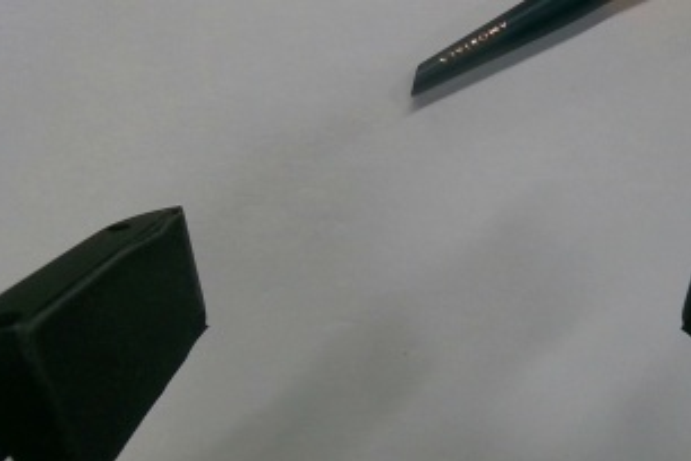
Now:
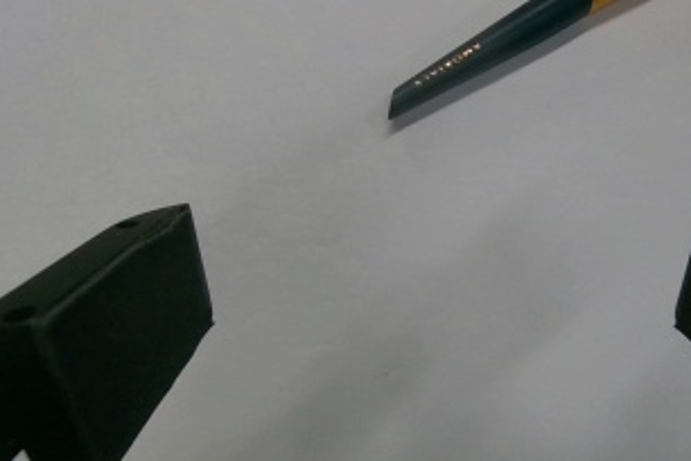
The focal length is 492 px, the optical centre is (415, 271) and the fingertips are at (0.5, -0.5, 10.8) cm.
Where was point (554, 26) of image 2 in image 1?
[582, 7]
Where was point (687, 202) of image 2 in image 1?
out of view
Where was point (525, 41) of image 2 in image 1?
[551, 22]
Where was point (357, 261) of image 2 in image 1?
[376, 239]
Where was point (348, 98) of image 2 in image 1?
[371, 73]
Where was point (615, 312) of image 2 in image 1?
[626, 307]
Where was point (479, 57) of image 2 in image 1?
[505, 36]
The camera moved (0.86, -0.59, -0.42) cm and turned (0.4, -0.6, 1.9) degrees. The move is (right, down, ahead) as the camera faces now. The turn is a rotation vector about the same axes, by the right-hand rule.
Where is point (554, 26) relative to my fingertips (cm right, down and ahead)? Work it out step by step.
Match in image 1: (582, 7)
Lens distortion: small
Corrected for the turn = (582, 7) rotated by (-0.4, 0.6, -1.9) degrees = (578, 5)
Parallax in x = 578 - 554 = 24 px
Pixels from centre = 578 - 415 = 163 px
Depth = (focal length * move right - pixels from centre * move ahead) / parallax = (492 * 0.86 - 163 * (-0.42)) / 24 = (423.12 - (-68.46)) / 24 = 491.58 / 24 = 20.5 cm
Right of the camera = (x - centre x) * depth / focal length = (554 - 415) * 20.5 / 492 = 5.8 cm
Down from the camera = (y - centre y) * depth / focal length = (26 - 271) * 20.5 / 492 = -10.2 cm
Offset = (right, down, depth) - fingertips = (5.8, -10.2, 20.5) - (0.5, -0.5, 10.8) = (5.3, -9.7, 9.7) cm
Between the fingers? no
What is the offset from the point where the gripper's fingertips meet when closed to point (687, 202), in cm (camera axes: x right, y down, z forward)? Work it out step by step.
Match in image 1: out of view, so can't triangulate
Depth by eye: about 18.0 cm
Right of the camera = (x - centre x) * depth / focal length = (687 - 415) * 18.0 / 492 = 10.0 cm
Down from the camera = (y - centre y) * depth / focal length = (202 - 271) * 18.0 / 492 = -2.5 cm
Offset = (right, down, depth) - fingertips = (10.0, -2.5, 18.0) - (0.5, -0.5, 10.8) = (9.5, -2.0, 7.2) cm
Between the fingers? no
